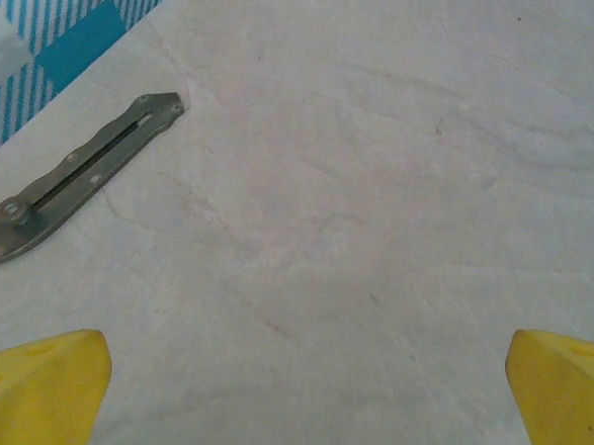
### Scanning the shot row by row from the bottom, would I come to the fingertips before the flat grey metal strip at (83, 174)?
yes

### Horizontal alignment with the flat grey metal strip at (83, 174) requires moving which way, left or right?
left

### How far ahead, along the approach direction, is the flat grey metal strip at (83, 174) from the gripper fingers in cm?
12.2

